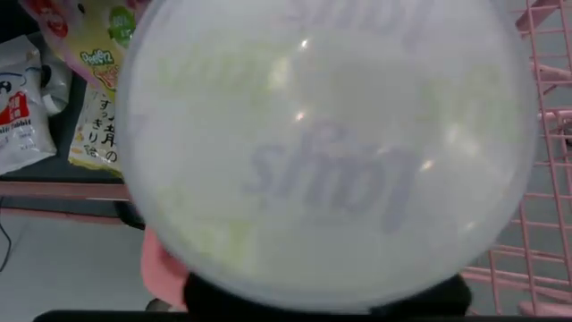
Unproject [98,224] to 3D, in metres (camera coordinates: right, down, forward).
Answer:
(-0.652, 0.215, 1.031)

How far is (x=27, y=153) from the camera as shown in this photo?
1.610 feet

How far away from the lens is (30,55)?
496 mm

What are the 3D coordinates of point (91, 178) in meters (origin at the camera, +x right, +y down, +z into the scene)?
(-0.301, 0.025, 0.458)

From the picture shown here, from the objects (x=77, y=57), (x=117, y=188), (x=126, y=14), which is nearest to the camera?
(x=126, y=14)

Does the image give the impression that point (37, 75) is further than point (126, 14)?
Yes

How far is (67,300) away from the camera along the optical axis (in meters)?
1.033

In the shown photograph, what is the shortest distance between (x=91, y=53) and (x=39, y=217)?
1.130m

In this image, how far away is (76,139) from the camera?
1.481 ft

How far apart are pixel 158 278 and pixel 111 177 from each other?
14.71 inches

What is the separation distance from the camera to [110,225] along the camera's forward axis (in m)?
1.017

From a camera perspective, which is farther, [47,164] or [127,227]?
[127,227]

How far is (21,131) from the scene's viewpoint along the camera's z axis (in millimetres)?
484

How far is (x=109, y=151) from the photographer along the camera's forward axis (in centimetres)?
43.5

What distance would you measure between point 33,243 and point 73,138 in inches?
38.00

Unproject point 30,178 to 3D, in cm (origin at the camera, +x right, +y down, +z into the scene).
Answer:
(-43.4, 2.7, 50.3)

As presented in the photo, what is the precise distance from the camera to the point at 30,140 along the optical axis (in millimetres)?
484

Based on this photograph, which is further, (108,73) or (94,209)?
(94,209)

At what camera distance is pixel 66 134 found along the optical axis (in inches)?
19.62

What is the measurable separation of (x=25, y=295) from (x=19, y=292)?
0.112ft

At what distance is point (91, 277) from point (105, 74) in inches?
38.79

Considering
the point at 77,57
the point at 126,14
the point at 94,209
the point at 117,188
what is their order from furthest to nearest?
the point at 94,209
the point at 117,188
the point at 77,57
the point at 126,14

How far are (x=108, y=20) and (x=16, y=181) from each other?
44.7cm
